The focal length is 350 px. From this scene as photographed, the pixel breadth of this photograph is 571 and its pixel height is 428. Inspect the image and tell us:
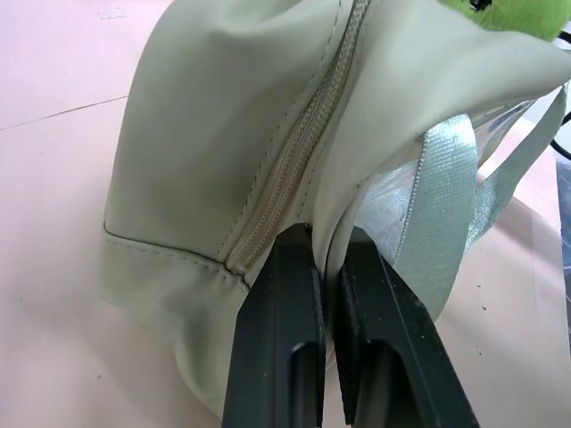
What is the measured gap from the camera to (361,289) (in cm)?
6.4

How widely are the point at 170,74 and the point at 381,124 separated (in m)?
0.056

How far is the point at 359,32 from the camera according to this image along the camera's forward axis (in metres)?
0.079

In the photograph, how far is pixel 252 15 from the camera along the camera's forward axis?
85 millimetres

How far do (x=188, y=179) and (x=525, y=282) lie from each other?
260 millimetres

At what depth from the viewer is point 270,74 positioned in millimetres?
85

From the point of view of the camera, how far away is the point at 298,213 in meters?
0.095

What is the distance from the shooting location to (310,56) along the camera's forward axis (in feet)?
0.269

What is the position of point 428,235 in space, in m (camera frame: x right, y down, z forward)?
(0.037, 0.005, 0.091)

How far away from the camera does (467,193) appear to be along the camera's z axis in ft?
0.289

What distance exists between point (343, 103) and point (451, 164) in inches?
1.12

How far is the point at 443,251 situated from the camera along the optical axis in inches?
3.77

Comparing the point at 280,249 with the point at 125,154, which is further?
the point at 125,154

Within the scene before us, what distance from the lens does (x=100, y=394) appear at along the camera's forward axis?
132 millimetres

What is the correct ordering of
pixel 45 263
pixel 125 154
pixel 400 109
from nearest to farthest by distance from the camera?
pixel 400 109
pixel 125 154
pixel 45 263

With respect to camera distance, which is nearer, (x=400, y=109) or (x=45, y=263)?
(x=400, y=109)

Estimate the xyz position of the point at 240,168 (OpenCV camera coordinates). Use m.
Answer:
(-0.013, -0.013, 0.098)

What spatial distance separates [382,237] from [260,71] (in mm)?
56

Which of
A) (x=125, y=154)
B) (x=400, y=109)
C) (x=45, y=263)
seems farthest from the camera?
(x=45, y=263)

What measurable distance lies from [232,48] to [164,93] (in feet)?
0.072

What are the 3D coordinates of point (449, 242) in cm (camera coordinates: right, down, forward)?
(4.4, 0.7, 9.4)

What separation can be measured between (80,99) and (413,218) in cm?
25.6

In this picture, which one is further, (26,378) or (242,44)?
(26,378)
